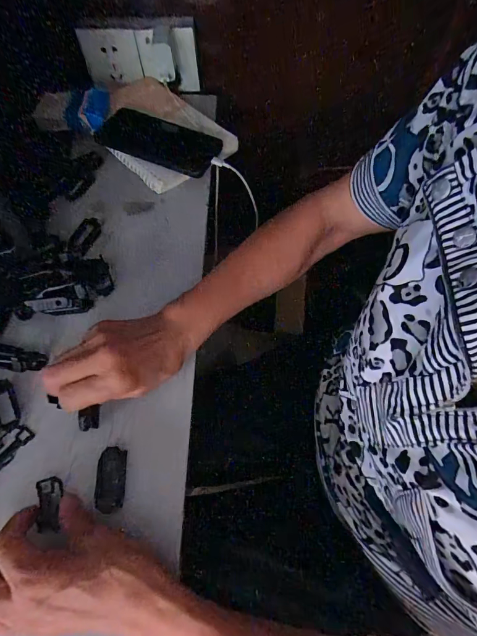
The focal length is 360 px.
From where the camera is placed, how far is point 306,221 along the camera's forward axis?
14.37 inches

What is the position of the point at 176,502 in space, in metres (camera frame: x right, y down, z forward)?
(-0.054, 0.162, 0.317)

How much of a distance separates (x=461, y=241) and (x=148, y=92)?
54.6cm

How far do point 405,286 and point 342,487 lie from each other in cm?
23.5

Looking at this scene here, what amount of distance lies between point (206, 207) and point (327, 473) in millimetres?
359

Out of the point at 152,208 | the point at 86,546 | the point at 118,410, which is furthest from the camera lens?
the point at 152,208

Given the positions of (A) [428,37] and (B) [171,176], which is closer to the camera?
(A) [428,37]

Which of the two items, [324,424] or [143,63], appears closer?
[324,424]

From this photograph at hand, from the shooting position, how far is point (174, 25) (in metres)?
0.53

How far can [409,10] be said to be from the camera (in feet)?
1.07

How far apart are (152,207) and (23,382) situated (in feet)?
0.83

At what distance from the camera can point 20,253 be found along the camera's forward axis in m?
0.40

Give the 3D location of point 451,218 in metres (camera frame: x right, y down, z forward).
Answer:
(0.120, -0.056, 0.203)

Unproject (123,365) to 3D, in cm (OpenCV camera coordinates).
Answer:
(-9.3, 3.9, 29.3)

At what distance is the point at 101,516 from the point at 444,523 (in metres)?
0.25

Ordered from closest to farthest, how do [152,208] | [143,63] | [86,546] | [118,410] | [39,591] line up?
[39,591] < [86,546] < [118,410] < [152,208] < [143,63]

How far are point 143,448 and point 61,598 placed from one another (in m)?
0.12

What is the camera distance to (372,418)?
0.27 m

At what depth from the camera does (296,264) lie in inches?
15.55

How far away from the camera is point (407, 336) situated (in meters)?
0.24

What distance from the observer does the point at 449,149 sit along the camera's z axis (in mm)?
217

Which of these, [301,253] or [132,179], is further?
[132,179]

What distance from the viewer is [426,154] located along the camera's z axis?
0.26m
